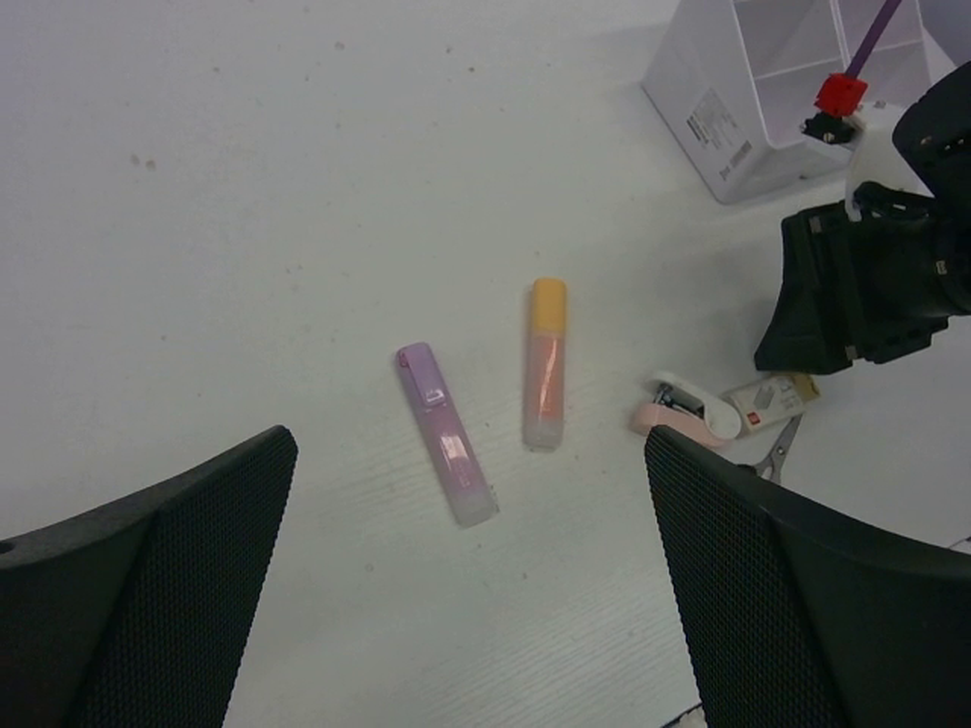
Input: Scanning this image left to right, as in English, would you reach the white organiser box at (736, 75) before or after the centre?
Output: after
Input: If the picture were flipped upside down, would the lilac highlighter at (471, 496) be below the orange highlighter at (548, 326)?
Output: no
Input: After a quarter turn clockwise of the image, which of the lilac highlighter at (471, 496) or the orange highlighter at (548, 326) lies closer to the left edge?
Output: the lilac highlighter
